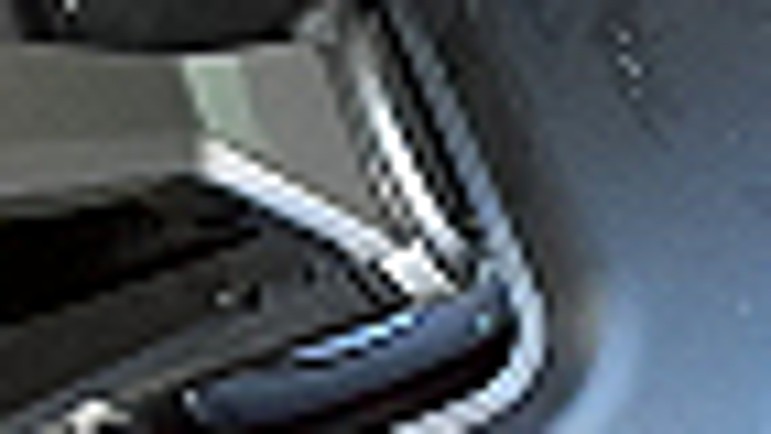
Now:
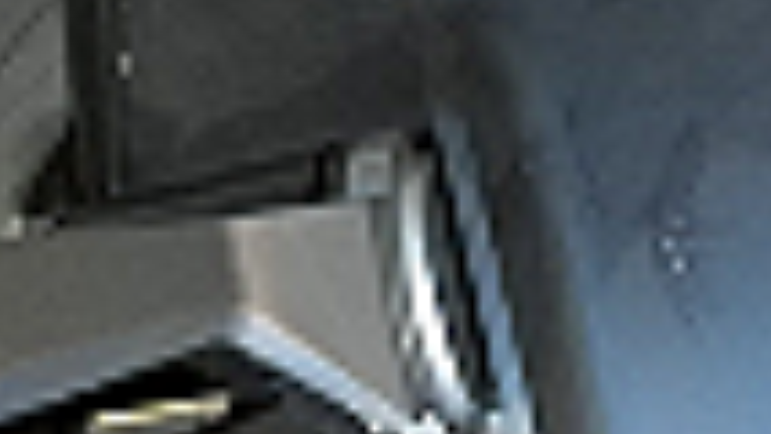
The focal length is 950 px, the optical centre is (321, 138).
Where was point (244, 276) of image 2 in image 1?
[200, 111]
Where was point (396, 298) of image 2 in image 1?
[362, 138]
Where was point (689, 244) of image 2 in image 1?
[642, 54]
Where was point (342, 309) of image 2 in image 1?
[305, 139]
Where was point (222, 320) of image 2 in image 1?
[184, 150]
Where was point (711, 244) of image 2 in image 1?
[662, 49]
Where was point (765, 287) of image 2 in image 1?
[719, 81]
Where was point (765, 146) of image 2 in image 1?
out of view
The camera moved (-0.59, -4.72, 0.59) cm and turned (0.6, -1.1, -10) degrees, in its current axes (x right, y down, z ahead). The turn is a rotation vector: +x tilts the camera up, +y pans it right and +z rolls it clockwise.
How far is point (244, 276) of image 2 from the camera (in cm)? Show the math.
Match in image 1: (200, 111)
Lens distortion: small
Corrected for the turn = (200, 111) rotated by (-0.6, 1.1, 10) degrees = (224, 102)
Parallax in y = 102 − 276 = -174 px
Pixels from centre = 102 − 138 = -36 px
Depth = (focal length × move down − pixels from centre × move ahead) / parallax = (950 × (-4.72) − (-36) × 0.59) / (-174) = (-4484 − (-21.24)) / (-174) = -4462.76 / (-174) = 25.6 cm
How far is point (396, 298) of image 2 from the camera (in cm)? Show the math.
Match in image 1: (362, 138)
Lens distortion: small
Corrected for the turn = (362, 138) rotated by (-0.6, 1.1, 10) degrees = (379, 157)
Parallax in y = 157 − 298 = -141 px
Pixels from centre = 157 − 138 = 19 px
Depth = (focal length × move down − pixels from centre × move ahead) / parallax = (950 × (-4.72) − 19 × 0.59) / (-141) = (-4484 − 11.21) / (-141) = -4495.21 / (-141) = 31.9 cm
